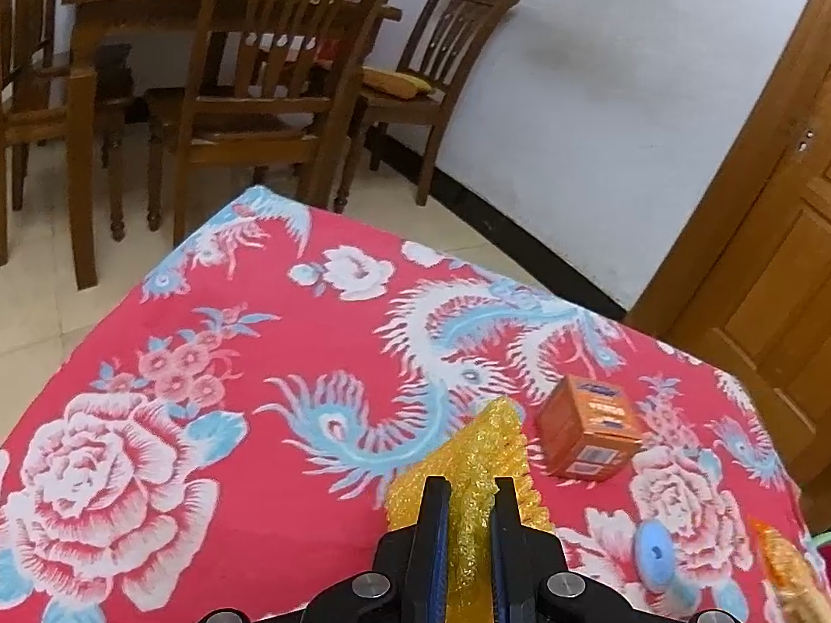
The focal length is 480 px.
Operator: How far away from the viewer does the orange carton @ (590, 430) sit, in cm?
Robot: roughly 26.0 centimetres
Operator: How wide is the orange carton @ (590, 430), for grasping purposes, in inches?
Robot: roughly 2.6 inches
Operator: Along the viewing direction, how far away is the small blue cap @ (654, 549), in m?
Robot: roughly 0.266 metres
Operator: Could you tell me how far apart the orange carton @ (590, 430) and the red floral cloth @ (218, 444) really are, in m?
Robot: roughly 0.198 metres
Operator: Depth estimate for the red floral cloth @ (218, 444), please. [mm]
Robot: roughly 216 millimetres
